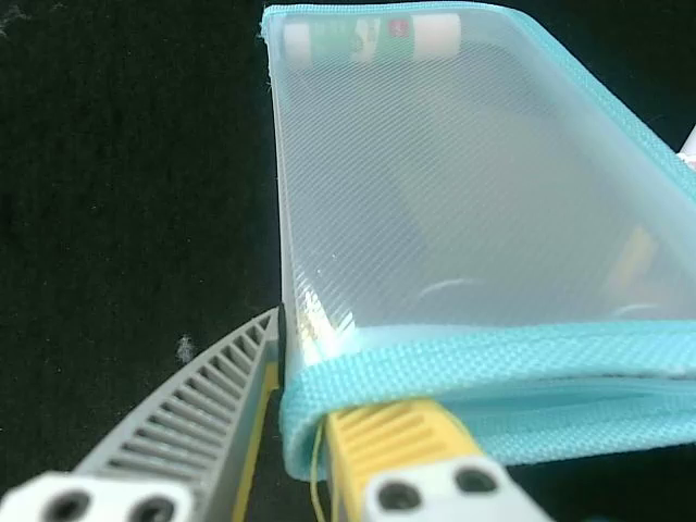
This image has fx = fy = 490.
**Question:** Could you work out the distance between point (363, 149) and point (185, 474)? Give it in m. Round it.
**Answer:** 0.15 meters

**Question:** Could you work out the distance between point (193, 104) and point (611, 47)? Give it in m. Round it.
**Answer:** 0.22 meters

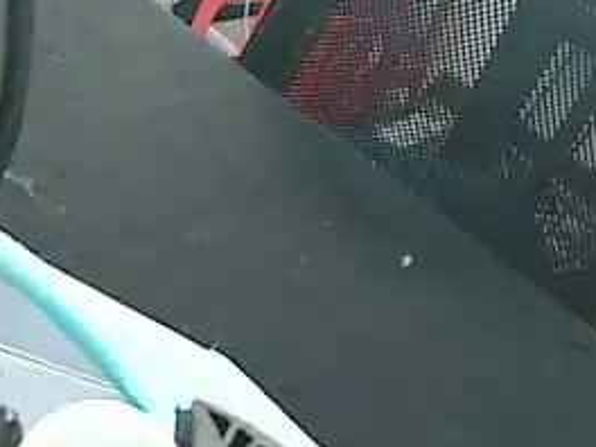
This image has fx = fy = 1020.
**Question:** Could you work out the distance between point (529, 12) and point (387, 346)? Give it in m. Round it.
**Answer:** 0.25 meters

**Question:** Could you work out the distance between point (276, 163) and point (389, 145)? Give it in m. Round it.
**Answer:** 0.18 meters

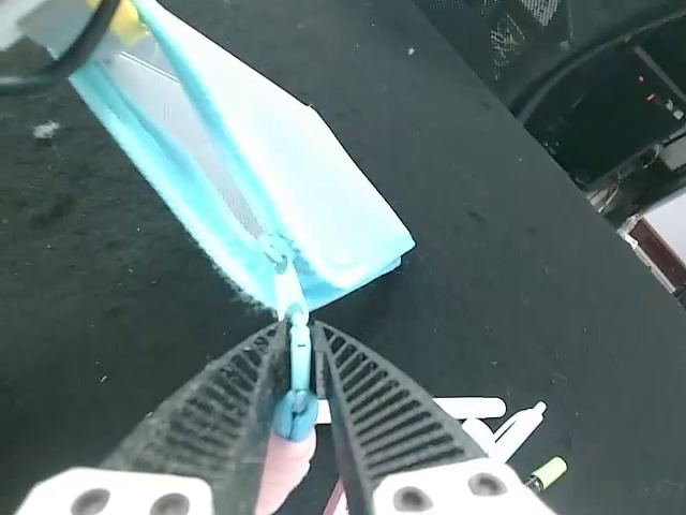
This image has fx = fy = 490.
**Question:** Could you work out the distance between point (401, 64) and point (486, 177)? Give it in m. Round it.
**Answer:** 0.12 meters

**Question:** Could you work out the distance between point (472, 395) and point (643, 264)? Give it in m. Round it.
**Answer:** 0.23 meters

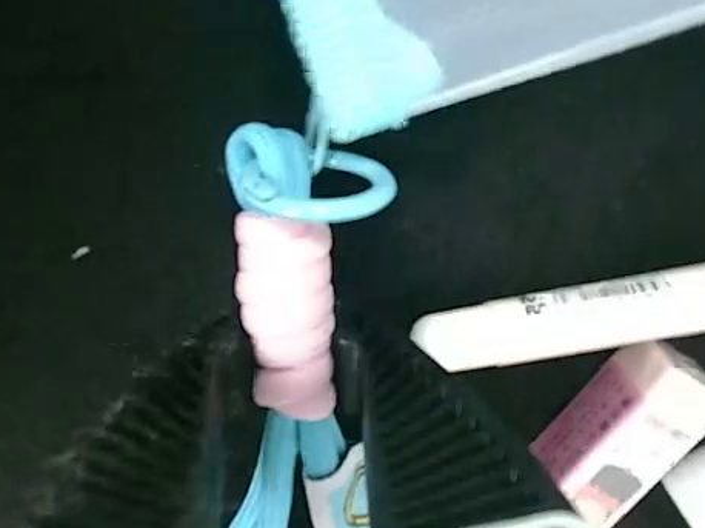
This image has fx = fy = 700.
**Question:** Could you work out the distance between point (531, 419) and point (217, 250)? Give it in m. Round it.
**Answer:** 0.08 meters

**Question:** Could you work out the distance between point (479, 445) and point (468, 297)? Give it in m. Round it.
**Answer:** 0.05 meters

